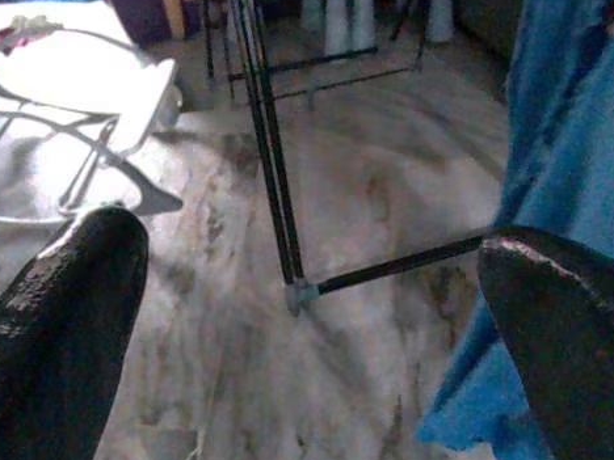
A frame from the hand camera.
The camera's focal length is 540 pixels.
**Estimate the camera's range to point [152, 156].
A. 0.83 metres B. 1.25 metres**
B

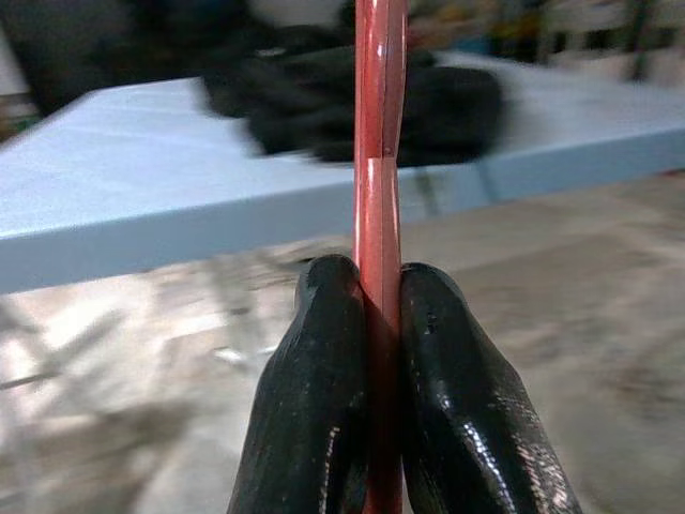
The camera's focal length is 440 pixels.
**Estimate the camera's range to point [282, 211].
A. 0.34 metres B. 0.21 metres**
A

